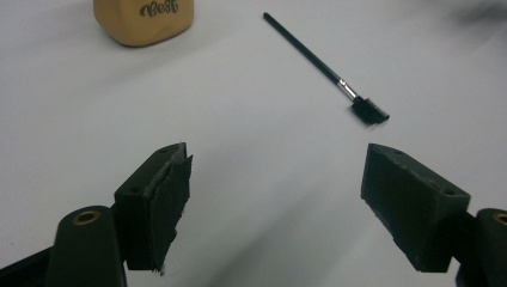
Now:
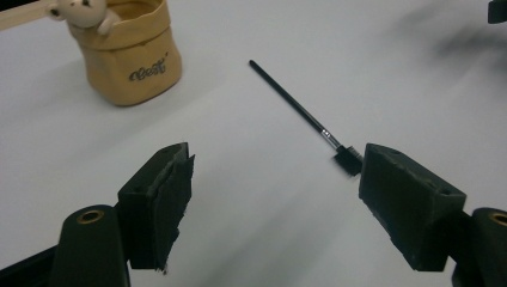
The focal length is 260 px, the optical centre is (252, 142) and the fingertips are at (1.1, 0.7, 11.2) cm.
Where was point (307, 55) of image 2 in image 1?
[323, 13]
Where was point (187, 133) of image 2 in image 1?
[195, 86]
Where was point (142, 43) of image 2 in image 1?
out of view
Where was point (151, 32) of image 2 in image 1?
out of view
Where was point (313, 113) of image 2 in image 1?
[329, 64]
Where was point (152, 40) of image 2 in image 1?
out of view
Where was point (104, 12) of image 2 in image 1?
out of view
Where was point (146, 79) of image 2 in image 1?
[157, 16]
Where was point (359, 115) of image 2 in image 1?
[376, 71]
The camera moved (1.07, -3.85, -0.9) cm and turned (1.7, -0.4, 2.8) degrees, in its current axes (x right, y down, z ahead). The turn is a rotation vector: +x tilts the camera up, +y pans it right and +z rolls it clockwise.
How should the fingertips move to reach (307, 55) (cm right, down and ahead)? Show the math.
Same point in image 1: (323, 13)
Lens distortion: small
Corrected for the turn = (323, 13) rotated by (-1.7, 0.4, -2.8) degrees = (318, 19)
Disparity in y = 19 − 55 = -36 px
Pixels from centre = 19 − 142 = -123 px
Depth = (focal length × move down − pixels from centre × move ahead) ÷ disparity = (260 × (-3.85) − (-123) × (-0.9)) ÷ (-36) = (-1001 − 110.7) ÷ (-36) = -1111.7 ÷ (-36) = 30.9 cm
Right of the camera = (x − centre x) × depth ÷ focal length = (307 − 252) × 30.9 ÷ 260 = 6.5 cm
Down from the camera = (y − centre y) × depth ÷ focal length = (55 − 142) × 30.9 ÷ 260 = -10.3 cm
Offset = (right, down, depth) − fingertips = (6.5, -10.3, 30.9) − (1.1, 0.7, 11.2) = (5.4, -11.0, 19.7) cm
Between the fingers? no
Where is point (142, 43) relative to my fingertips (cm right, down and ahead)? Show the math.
Same point in image 1: out of view, so can't triangulate
Depth by eye ≈ 20.1 cm
Right of the camera = (x − centre x) × depth ÷ focal length = (142 − 252) × 20.1 ÷ 260 = -8.5 cm
Down from the camera = (y − centre y) × depth ÷ focal length = (43 − 142) × 20.1 ÷ 260 = -7.7 cm
Offset = (right, down, depth) − fingertips = (-8.5, -7.7, 20.1) − (1.1, 0.7, 11.2) = (-9.6, -8.4, 8.9) cm
Between the fingers? no
